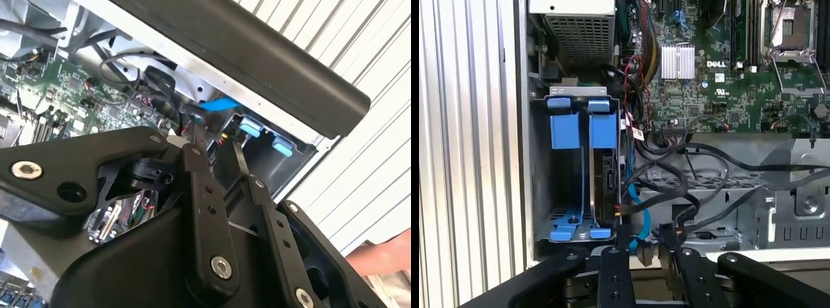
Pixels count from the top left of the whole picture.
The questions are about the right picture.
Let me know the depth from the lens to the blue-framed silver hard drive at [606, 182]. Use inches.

8.1 inches

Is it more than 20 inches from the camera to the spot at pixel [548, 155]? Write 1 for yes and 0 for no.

0

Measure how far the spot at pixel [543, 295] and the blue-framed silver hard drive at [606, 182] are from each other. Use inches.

4.9 inches

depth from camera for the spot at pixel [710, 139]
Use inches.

14.3 inches

